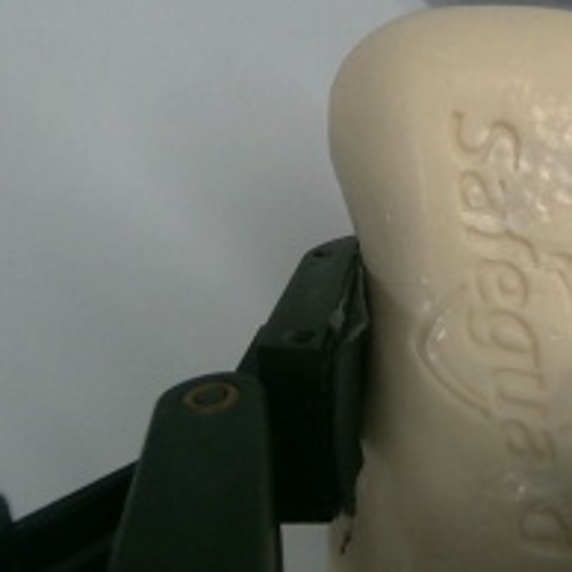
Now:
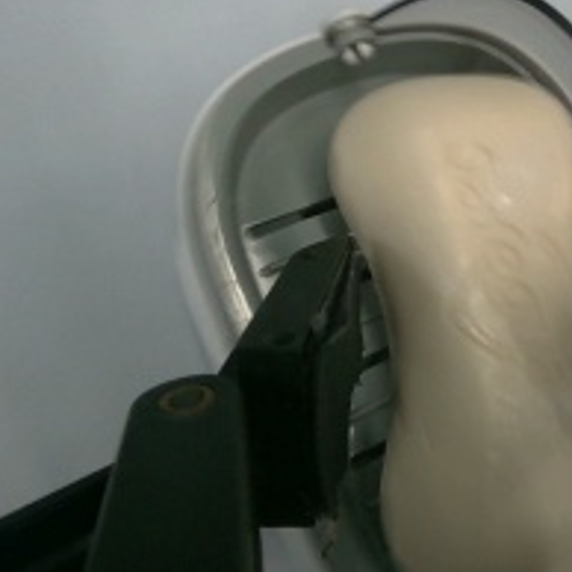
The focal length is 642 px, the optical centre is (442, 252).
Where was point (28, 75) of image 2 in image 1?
out of view
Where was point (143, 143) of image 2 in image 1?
out of view
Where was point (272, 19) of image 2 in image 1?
out of view
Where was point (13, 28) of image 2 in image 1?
out of view
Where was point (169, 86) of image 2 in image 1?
out of view
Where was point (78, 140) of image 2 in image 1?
out of view
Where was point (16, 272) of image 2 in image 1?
out of view
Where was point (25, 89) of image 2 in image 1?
out of view
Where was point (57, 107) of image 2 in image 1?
out of view
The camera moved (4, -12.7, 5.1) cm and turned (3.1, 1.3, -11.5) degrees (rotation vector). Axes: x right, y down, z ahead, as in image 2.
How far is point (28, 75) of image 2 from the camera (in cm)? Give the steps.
Match in image 1: out of view, so can't triangulate
Depth ≈ 15.7 cm
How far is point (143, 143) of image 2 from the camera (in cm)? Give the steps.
Match in image 1: out of view, so can't triangulate
Depth ≈ 15.9 cm
